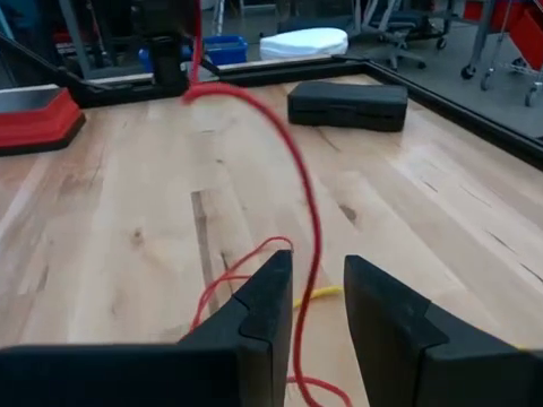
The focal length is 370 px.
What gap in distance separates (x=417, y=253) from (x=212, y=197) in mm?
200

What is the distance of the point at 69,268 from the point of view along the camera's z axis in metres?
0.295

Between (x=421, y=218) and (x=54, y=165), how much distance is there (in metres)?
0.419

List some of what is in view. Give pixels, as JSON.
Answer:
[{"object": "red strand", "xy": [311, 198]}]

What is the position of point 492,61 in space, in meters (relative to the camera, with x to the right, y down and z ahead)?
(1.790, -1.149, 2.878)

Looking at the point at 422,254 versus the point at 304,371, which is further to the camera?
the point at 422,254

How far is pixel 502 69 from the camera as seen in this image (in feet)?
10.268

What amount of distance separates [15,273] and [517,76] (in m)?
3.754

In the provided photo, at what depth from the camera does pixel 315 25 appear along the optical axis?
8.438 feet

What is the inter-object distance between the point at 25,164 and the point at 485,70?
11.532 feet

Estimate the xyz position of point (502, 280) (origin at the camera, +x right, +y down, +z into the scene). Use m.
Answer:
(0.165, 0.055, 0.253)

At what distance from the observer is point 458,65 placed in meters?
3.391

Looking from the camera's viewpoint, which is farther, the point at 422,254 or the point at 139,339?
the point at 422,254

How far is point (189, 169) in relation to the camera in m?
0.423

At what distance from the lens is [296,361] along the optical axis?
207mm

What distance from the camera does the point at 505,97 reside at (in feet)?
8.665

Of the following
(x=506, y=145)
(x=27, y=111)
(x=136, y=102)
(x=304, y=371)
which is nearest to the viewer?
(x=304, y=371)

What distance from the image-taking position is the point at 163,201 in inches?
14.52
